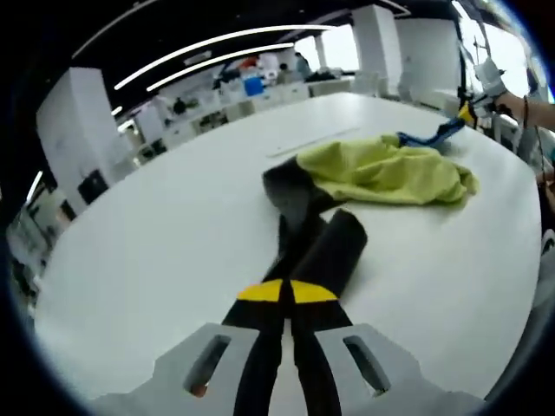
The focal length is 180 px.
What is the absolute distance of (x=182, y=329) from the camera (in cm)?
14.7

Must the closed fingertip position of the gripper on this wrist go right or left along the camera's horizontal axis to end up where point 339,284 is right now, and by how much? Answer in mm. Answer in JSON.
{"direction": "right", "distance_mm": 44}

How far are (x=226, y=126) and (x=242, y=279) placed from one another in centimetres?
79.9

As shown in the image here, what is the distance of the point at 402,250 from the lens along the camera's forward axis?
17.1 centimetres

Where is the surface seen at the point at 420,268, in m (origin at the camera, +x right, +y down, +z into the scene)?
(0.144, 0.069, 0.148)

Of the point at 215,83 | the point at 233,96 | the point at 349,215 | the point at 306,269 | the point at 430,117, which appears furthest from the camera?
the point at 215,83

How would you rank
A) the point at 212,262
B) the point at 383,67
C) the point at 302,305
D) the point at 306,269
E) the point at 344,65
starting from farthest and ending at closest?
the point at 344,65
the point at 383,67
the point at 212,262
the point at 306,269
the point at 302,305

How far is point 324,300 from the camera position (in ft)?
0.280

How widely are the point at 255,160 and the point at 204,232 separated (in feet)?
0.717

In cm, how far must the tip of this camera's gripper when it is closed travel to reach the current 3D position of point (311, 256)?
2.6

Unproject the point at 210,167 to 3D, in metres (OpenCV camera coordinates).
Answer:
(-0.196, -0.094, 0.454)

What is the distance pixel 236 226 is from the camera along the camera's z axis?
0.261 m

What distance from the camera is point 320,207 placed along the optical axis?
24.1 cm

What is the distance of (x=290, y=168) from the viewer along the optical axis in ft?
0.877

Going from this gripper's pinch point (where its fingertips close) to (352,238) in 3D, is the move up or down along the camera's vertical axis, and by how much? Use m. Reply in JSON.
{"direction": "up", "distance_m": 0.022}

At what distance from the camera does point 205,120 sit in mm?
3995

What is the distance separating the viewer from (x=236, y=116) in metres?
3.916

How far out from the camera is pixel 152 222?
32.2 cm

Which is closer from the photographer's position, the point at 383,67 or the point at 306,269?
the point at 306,269

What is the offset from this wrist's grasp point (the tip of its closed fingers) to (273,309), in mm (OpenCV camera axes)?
(-3, 1, -46)

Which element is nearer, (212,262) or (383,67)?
(212,262)

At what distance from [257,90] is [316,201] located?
2.333 metres

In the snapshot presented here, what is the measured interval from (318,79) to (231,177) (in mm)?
2618

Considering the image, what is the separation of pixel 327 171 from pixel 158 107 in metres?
4.403

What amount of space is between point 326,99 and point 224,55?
5.759 metres

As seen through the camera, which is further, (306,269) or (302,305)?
(306,269)

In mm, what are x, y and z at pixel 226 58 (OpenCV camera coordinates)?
(-1850, -4631, 4343)
